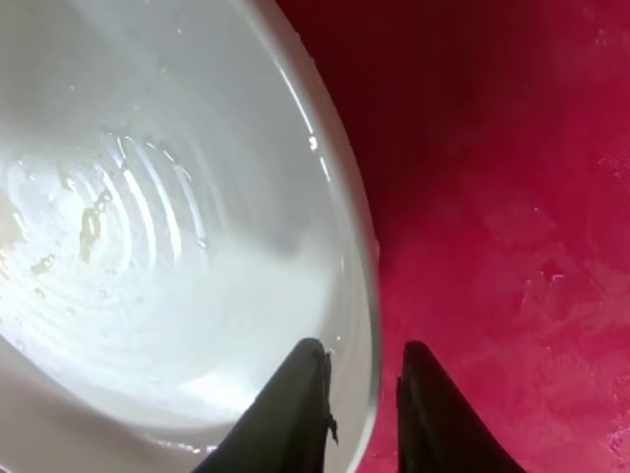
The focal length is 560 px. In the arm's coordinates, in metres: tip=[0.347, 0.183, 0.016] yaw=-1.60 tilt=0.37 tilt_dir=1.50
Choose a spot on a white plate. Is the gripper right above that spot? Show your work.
White plate: at (96, 231)
Spot straight below the gripper: (385, 315)
Gap right in the image ≈ -0.078 m
Gap up in the image ≈ -0.001 m
Image right, in the arm's axes = (cos(yaw), sin(yaw)) = (cos(-1.60), sin(-1.60)) = (-0.029, -1.000)
Image up, in the arm's axes = (-sin(yaw), cos(yaw)) = (1.000, -0.029)
Move = gap right × image right + gap up × image up = -0.078 × (-0.029, -1.000) + (-0.001) × (1.000, -0.029) = (0.001, 0.078) m
Target = tip + move = (0.347, 0.183) + (0.001, 0.078) = (0.348, 0.261) m
Length of the move = √(0.001² + 0.078²) = 0.078 m
Lined up (within 0.02 m)? 0.078 ≥ 0.02, so no
